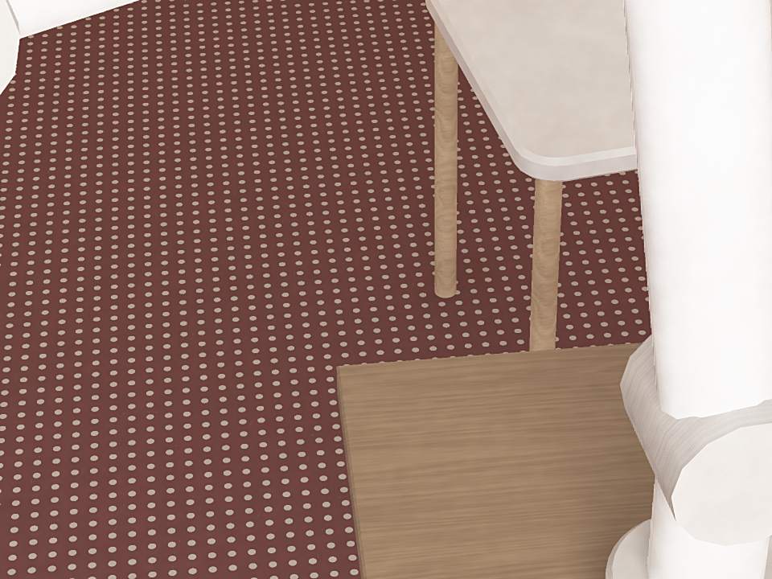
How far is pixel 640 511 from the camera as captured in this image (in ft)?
4.611

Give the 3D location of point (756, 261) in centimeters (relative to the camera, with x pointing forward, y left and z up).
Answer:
(111.2, -20.3, 1.5)

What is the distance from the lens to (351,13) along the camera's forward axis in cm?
320.5

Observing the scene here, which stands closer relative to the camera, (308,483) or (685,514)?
(685,514)

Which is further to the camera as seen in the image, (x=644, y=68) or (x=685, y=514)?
(x=685, y=514)

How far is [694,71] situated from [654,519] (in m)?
0.355

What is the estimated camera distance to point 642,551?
4.348 feet

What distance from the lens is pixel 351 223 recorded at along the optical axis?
2.751 meters

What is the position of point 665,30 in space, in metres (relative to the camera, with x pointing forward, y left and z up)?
(1.017, -0.140, 0.130)

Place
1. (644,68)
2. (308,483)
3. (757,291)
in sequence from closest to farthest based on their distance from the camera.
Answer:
(644,68) → (757,291) → (308,483)

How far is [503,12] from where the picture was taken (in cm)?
228.1

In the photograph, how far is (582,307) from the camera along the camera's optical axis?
2.597m

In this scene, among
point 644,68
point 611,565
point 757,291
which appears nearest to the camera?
point 644,68

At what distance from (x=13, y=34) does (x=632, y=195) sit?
189.8 centimetres

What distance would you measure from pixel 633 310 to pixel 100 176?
786 mm

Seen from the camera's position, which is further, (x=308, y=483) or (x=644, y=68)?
(x=308, y=483)

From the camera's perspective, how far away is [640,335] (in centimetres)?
255.0

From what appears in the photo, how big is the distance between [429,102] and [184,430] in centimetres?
78.6

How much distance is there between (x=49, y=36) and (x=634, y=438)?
1.905m

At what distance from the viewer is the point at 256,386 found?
97.76 inches

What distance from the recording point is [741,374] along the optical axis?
3.795ft

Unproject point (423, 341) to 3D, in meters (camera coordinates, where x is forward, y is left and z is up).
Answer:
(2.548, -0.047, -0.065)

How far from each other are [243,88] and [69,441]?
80.5cm
